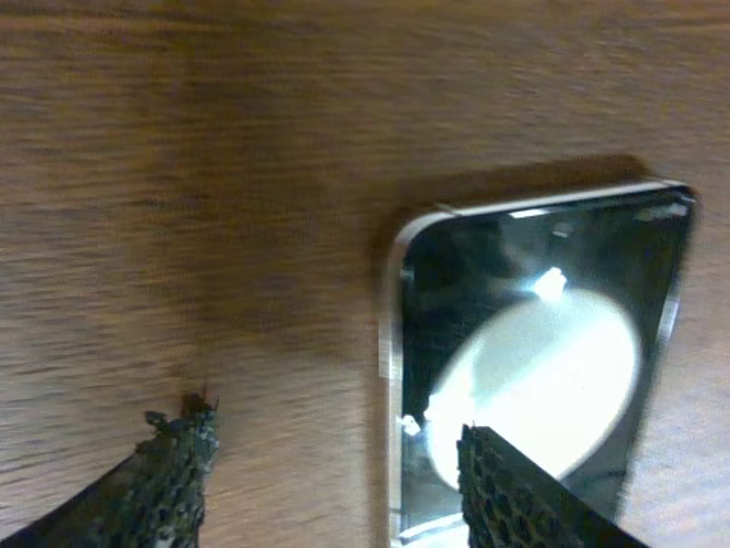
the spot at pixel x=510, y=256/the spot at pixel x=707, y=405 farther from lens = the spot at pixel x=707, y=405
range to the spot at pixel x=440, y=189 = 9.6cm
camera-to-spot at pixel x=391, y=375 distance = 9.7cm
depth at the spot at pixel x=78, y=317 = 8.0cm
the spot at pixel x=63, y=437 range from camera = 8.6cm
